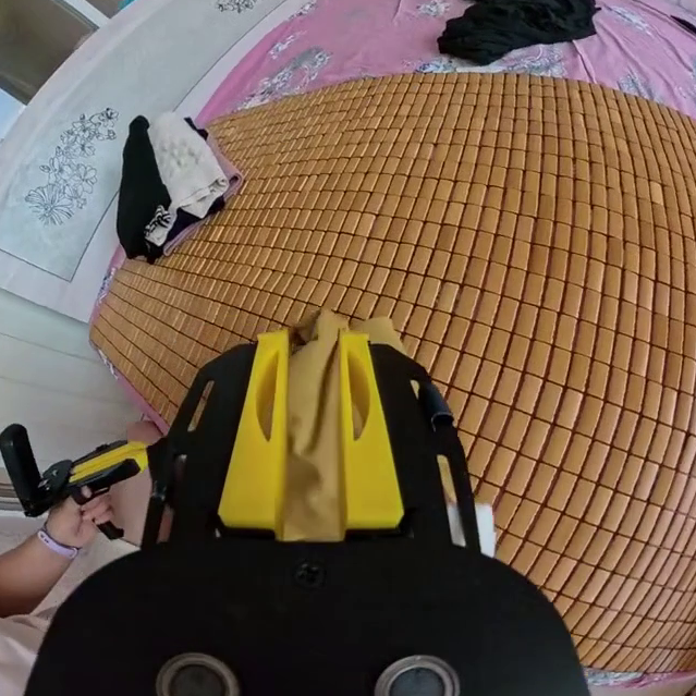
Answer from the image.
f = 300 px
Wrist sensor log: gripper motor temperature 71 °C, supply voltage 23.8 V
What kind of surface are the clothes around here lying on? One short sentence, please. They are on a bed with a tan tiled mat over a pink floral sheet.
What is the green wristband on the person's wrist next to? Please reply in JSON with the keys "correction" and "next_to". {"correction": "The wristband is pale purple, not green", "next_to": "the hand holding a black and yellow gripper"}
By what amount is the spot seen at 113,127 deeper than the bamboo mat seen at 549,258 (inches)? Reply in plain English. Roughly 12.7 inches.
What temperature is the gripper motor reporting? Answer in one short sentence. The gripper motor is reporting 71 °C.
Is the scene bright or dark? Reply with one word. Bright
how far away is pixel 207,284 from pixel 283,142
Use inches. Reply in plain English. I'd say 14.7 inches.
